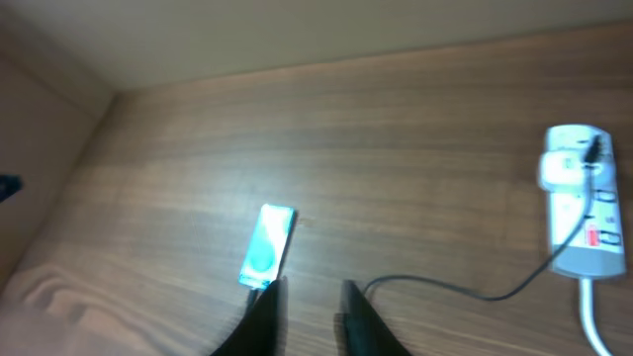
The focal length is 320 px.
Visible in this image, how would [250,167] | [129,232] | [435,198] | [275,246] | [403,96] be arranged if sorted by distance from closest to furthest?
[435,198]
[275,246]
[403,96]
[250,167]
[129,232]

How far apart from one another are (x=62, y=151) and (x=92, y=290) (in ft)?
1.513

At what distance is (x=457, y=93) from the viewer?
0.563 m

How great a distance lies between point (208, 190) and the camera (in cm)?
68.6

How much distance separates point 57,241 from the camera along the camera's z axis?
80.6 cm

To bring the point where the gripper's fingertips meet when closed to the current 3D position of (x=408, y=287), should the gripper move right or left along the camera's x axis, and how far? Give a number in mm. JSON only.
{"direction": "right", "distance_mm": 135}

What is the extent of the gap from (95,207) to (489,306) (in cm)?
88.4

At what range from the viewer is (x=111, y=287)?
2.180 feet

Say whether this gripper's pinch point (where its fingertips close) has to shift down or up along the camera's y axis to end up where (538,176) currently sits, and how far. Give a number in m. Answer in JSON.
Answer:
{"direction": "up", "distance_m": 0.035}

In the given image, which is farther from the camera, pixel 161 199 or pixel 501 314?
pixel 161 199

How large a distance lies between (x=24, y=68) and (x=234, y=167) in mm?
660

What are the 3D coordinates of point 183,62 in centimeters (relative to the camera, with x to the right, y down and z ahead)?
(-34.2, -30.1, 84.1)

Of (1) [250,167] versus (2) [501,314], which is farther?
(1) [250,167]

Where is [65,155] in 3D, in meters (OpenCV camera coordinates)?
(-0.717, -0.061, 0.920)

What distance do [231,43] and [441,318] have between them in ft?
2.267

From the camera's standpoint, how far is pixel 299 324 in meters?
0.485

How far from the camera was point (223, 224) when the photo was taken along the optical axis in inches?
24.73

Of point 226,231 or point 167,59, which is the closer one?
point 226,231

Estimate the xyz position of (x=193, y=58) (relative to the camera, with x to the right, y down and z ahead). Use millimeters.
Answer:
(-308, -304, 821)

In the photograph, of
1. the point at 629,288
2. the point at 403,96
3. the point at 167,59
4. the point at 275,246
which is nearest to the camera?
the point at 629,288

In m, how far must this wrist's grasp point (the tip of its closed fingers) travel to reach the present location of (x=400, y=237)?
0.417

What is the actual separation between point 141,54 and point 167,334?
0.698 metres

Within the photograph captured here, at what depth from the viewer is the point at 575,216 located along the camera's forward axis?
39.2cm

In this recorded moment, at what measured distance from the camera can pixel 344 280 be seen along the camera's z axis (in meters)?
0.489

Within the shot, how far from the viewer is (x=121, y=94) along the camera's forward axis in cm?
103.2

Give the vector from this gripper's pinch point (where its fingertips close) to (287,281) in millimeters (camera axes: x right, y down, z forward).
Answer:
(-42, 136, 429)

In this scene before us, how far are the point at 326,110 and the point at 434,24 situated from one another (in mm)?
254
